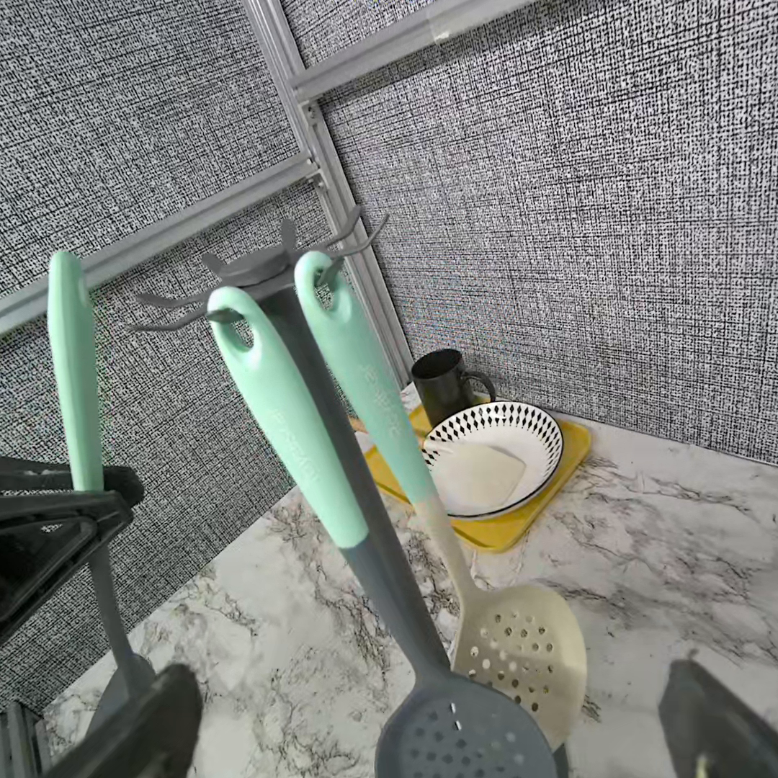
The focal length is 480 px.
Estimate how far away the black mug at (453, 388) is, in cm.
75.8
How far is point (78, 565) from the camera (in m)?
0.210
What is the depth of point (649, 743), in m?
0.384
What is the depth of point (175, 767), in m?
0.089
